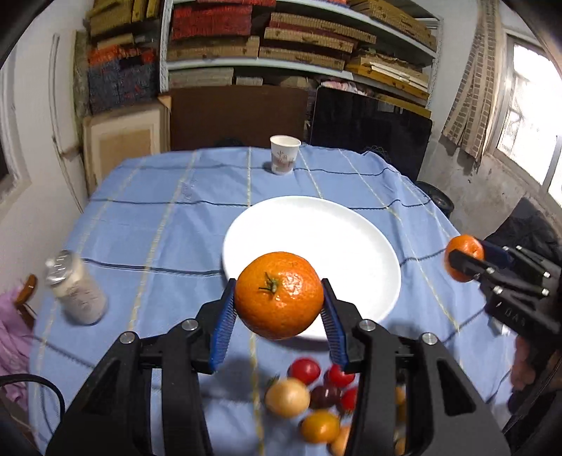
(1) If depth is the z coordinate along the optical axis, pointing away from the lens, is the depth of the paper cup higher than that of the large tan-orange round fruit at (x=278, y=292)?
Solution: Yes
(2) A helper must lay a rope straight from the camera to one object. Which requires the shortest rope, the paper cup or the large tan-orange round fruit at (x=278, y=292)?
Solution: The large tan-orange round fruit
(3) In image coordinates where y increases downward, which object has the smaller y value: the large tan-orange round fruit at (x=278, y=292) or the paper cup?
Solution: The paper cup
